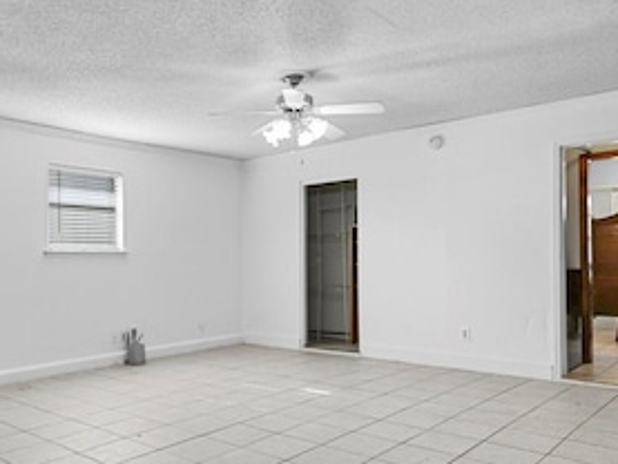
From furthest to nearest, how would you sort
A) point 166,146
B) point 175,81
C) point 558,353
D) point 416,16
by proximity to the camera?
point 166,146
point 558,353
point 175,81
point 416,16

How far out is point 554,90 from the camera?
17.2ft

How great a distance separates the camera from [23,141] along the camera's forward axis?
17.5 ft

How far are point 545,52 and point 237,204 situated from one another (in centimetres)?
448

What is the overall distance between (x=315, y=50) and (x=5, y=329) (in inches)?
148

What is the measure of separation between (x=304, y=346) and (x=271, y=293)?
83 cm

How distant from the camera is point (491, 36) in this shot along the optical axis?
390cm

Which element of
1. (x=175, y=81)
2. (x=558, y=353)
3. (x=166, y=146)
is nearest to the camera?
(x=175, y=81)

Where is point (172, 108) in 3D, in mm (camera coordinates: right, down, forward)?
(-1251, -1099, 5061)

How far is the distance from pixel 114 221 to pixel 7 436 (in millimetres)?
3155

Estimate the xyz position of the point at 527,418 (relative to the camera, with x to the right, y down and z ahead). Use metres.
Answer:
(1.50, 1.33, 4.26)

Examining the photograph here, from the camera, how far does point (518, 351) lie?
5.70 m

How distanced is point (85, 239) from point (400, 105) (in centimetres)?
351

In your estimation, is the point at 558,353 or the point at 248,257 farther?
the point at 248,257

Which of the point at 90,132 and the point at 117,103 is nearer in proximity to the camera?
the point at 117,103

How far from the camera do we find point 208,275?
24.0 ft

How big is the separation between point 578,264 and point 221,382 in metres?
3.84

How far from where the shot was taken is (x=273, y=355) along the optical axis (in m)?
6.81

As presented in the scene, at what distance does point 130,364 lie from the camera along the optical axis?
6047mm

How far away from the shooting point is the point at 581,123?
18.1ft

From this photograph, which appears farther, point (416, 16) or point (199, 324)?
point (199, 324)

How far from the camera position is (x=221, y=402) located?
14.9ft

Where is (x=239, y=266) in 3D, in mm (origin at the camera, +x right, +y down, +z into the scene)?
(-1008, 490, 7821)
